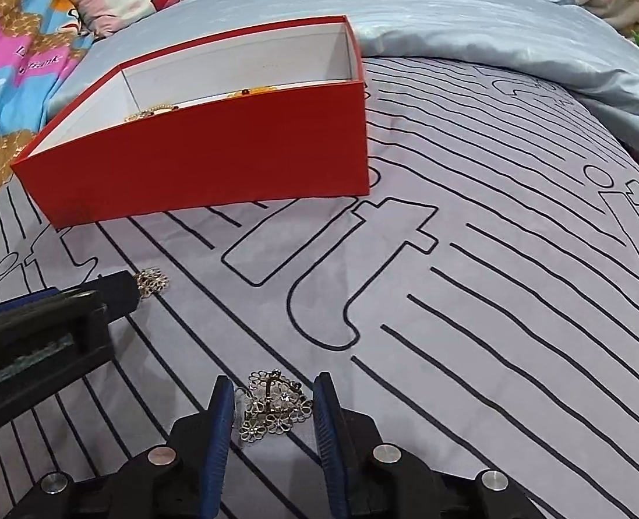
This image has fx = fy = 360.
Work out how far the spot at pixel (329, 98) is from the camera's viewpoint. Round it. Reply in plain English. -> Measured from the camera, the spot at pixel (329, 98) is 0.15 m away.
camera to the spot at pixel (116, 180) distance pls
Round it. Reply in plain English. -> The spot at pixel (116, 180) sits 0.19 m from the camera.
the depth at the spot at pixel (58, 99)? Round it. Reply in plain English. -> The camera sees the spot at pixel (58, 99) at a depth of 0.38 m.
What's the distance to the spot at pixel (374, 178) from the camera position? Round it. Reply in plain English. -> From the viewpoint of this photo, the spot at pixel (374, 178) is 0.21 m away.
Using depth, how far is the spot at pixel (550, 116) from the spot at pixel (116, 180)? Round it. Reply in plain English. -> Taking depth into account, the spot at pixel (550, 116) and the spot at pixel (116, 180) are 0.34 m apart.
